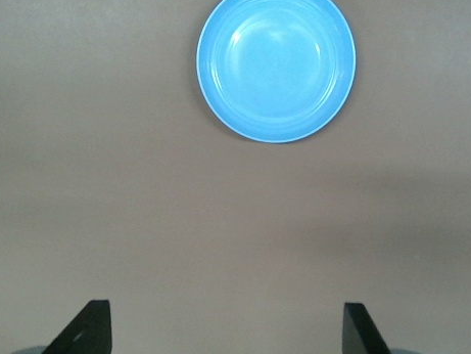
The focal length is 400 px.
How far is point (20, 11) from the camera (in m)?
0.499
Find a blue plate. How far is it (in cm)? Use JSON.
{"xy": [276, 47], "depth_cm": 50.6}
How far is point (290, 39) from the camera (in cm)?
50.4
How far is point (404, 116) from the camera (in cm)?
53.2
